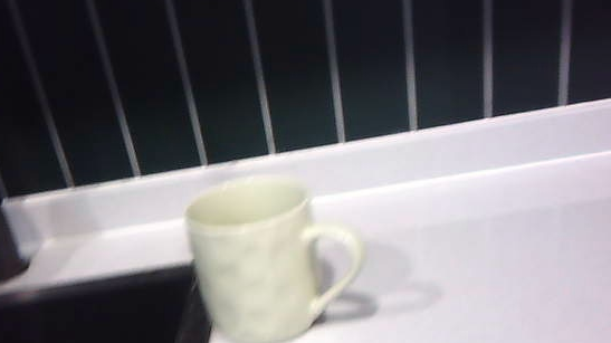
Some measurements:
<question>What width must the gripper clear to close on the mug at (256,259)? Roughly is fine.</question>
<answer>~12 centimeters</answer>
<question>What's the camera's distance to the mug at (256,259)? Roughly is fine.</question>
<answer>~32 centimeters</answer>
